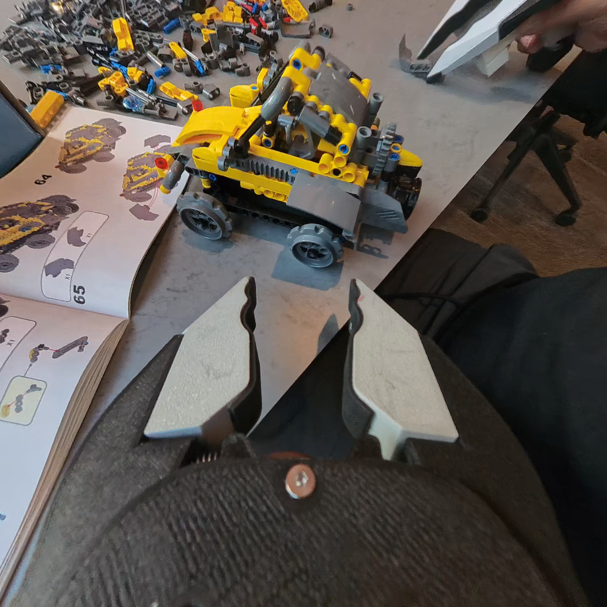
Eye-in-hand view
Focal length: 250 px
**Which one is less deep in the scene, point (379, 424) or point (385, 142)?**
point (379, 424)

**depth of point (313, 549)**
0.042 m

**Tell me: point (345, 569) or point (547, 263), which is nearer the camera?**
point (345, 569)

